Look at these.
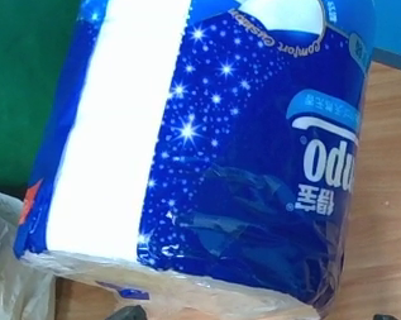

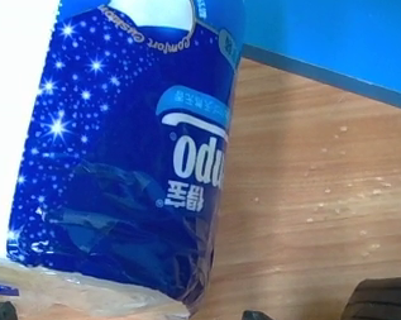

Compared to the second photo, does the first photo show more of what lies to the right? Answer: no
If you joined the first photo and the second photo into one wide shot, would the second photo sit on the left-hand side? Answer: no
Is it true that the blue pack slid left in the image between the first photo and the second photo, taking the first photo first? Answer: yes
